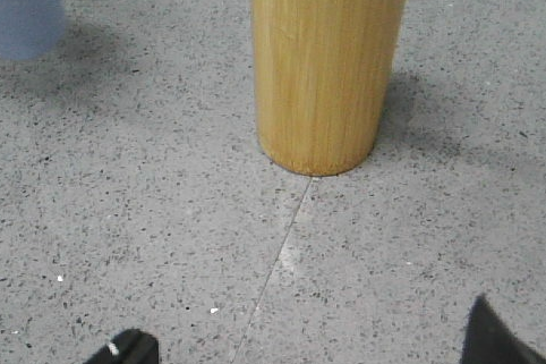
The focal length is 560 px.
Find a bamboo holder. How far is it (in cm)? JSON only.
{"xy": [324, 32], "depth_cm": 26.8}
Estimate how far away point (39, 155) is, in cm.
36.2
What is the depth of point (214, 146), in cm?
36.9
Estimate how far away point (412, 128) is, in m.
0.382
